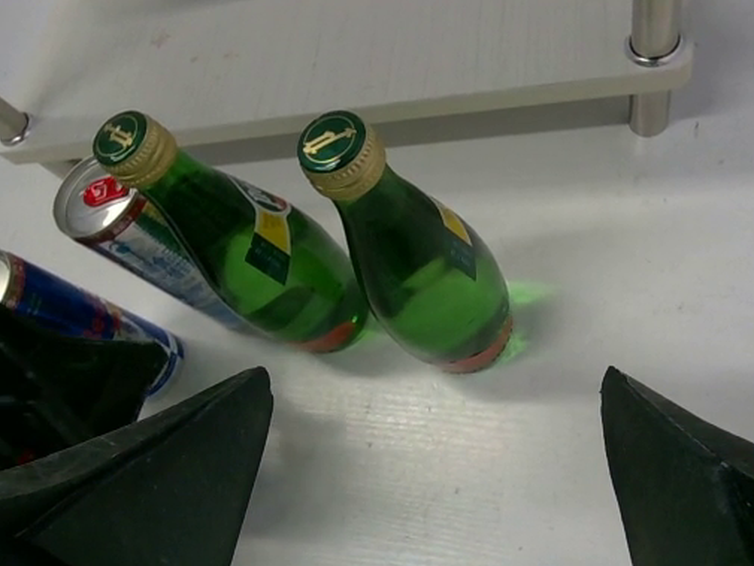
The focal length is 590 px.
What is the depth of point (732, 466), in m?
0.084
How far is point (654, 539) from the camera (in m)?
0.108
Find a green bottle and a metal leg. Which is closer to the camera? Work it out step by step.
Green bottle: pixel (430, 278), depth ≈ 24.9 cm
Metal leg: pixel (2, 111), depth ≈ 42.3 cm
Comparison: 24.9 < 42.3
Answer: green bottle
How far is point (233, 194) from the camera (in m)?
0.264
